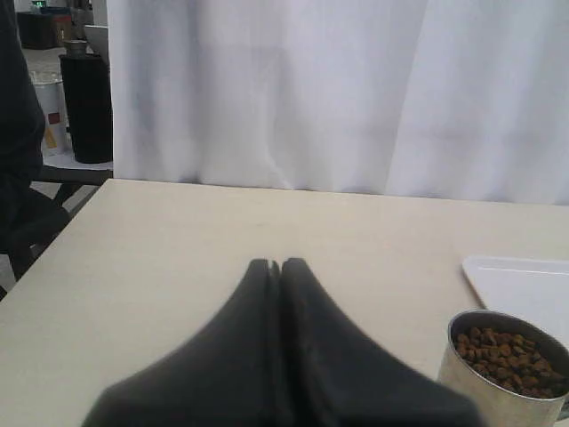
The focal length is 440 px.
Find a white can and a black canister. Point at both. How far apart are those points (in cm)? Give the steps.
White can: at (48, 84), depth ≈ 82.5 cm
Black canister: at (84, 70), depth ≈ 79.2 cm
Difference across the image ≈ 8.3 cm
Depth difference = 82.5 − 79.2 = 3.3 cm
Straight-line distance = √(difference across the image² + depth difference²) = √(8.3² + 3.3²) = 8.9 cm
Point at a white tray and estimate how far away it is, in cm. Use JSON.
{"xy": [528, 289], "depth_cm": 48.9}
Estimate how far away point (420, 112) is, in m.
0.639
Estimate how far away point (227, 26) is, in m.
0.584
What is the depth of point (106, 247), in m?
0.512
